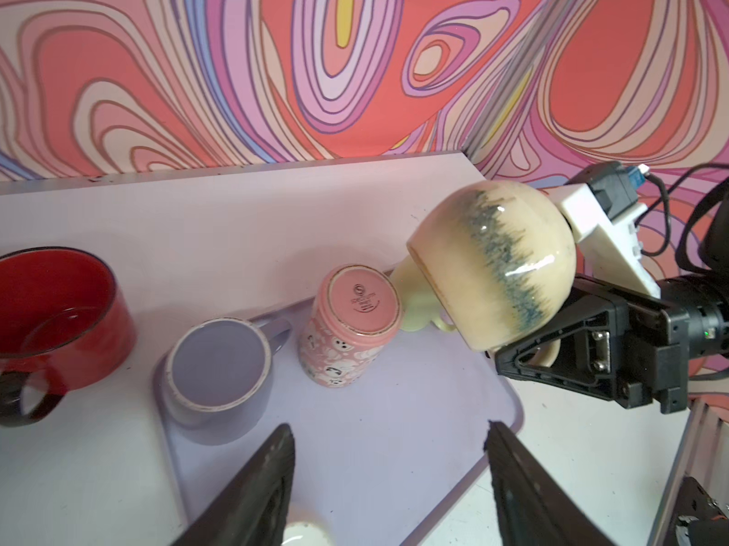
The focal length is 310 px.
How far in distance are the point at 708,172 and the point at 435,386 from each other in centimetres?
58.6

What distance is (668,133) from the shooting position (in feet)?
1.650

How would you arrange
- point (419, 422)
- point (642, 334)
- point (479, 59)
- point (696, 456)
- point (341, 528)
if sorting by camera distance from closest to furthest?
point (642, 334) < point (341, 528) < point (419, 422) < point (696, 456) < point (479, 59)

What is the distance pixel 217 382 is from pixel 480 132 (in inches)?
32.36

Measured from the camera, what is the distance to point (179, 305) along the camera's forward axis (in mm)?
362

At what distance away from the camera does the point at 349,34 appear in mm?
468

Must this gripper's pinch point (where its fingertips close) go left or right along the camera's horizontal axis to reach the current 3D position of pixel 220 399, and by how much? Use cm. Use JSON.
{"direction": "left", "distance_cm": 11.5}

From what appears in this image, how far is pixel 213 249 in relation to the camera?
41.3 cm

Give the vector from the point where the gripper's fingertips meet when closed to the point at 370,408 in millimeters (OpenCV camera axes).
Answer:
(1, 98, 262)

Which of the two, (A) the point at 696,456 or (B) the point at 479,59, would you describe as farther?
(B) the point at 479,59

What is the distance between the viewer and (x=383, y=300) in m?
0.303

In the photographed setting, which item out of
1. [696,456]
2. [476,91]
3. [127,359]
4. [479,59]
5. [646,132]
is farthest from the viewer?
[476,91]

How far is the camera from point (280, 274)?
422 millimetres

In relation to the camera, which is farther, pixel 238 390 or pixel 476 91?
pixel 476 91

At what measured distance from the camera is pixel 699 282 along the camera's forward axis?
0.650 ft

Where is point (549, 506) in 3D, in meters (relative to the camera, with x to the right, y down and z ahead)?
(0.038, 0.044, 0.059)

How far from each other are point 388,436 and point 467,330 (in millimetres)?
220

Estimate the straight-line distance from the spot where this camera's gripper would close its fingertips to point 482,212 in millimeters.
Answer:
125

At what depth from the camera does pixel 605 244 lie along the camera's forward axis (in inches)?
7.50

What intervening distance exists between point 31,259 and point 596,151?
85.7 cm

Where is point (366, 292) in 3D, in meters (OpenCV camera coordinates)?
(0.004, 0.018, 0.304)

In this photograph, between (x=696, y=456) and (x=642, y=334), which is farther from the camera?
(x=696, y=456)

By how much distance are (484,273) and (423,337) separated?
281mm

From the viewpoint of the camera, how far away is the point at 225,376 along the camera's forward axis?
0.832 feet

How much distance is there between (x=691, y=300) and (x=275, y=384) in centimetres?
36.4

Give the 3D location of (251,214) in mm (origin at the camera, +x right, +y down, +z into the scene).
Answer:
(-163, -80, 463)

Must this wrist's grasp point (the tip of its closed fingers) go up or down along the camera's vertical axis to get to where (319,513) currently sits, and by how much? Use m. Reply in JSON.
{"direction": "down", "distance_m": 0.159}
